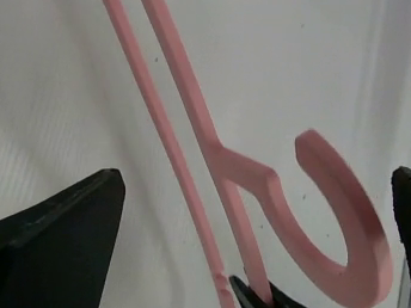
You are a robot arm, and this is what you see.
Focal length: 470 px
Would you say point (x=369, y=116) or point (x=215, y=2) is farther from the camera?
point (x=369, y=116)
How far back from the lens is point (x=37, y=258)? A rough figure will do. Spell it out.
four inches
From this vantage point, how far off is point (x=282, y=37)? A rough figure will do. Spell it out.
nineteen inches
